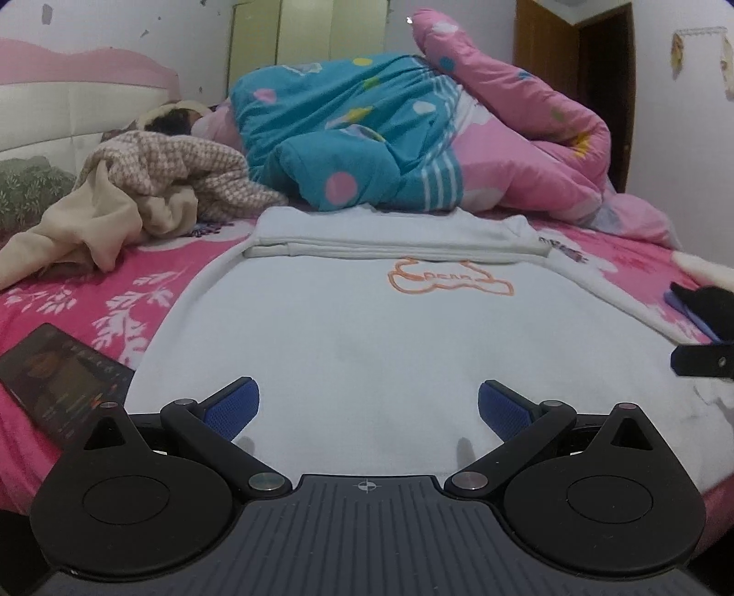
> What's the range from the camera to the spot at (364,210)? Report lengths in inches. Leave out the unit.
23.2
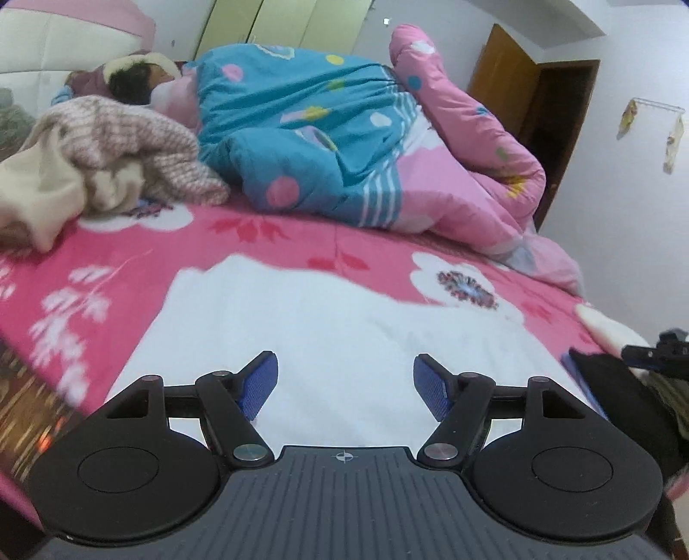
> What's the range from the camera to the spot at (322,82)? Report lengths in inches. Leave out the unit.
27.8
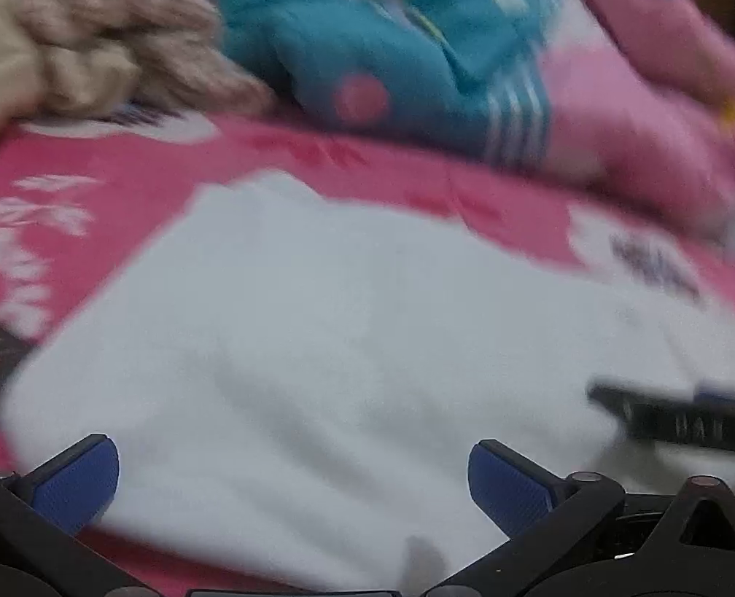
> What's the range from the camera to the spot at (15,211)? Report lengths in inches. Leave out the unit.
10.0
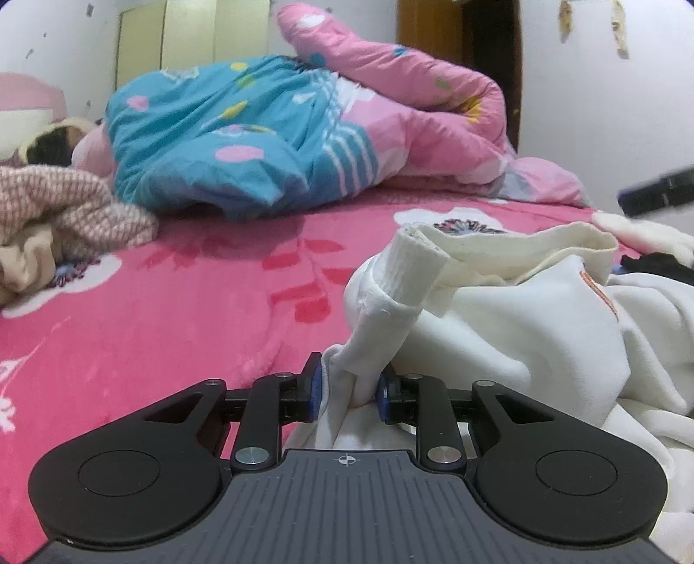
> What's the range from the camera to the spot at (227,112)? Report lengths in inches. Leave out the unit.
21.7
